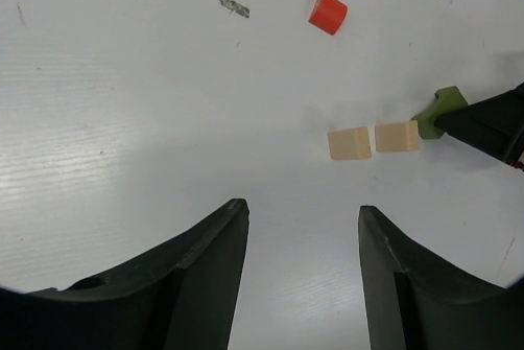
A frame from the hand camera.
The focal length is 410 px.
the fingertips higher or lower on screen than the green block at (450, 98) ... lower
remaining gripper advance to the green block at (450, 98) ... 27 centimetres
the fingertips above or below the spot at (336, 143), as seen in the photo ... below
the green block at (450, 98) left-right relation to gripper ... right
